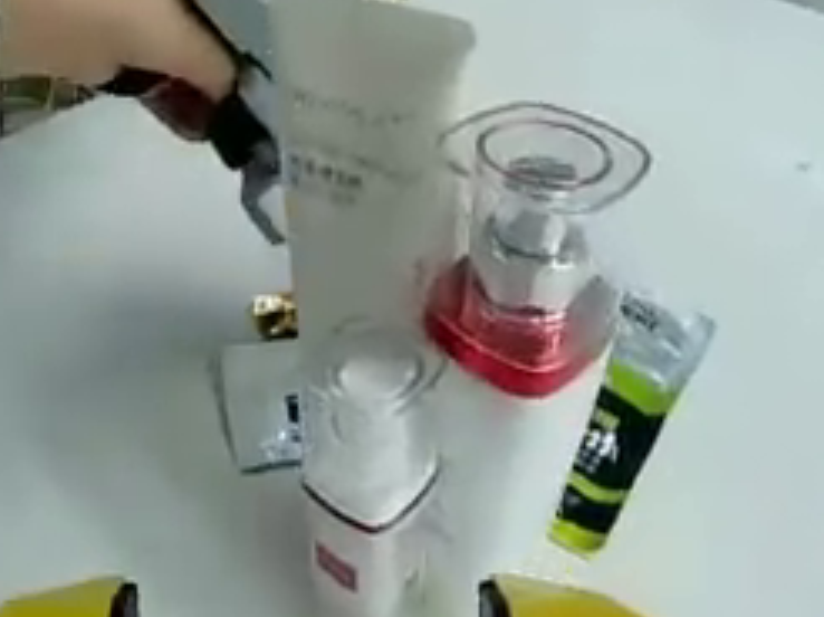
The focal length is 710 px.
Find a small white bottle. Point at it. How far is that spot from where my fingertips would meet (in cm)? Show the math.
Where the fingertips would meet: pixel (374, 563), depth ≈ 12.8 cm
Small white bottle: pixel (366, 430), depth ≈ 15.0 cm
Forward = object depth - fingertip depth = 15.0 - 12.8 = 2.2 cm
Right of the fingertips ≈ 0.0 cm
Down from the fingertips ≈ -2.1 cm
Straight-line distance = sqrt(forward^2 + right^2 + down^2) = sqrt(2.2^2 + 0.0^2 + (-2.1)^2) = 3.0 cm
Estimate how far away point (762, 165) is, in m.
0.45
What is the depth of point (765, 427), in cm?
26.8
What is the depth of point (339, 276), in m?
0.19
